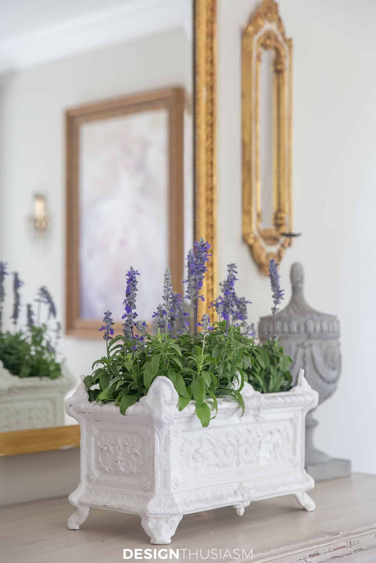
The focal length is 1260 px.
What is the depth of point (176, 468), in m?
1.612
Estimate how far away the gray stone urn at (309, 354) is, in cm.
197.0
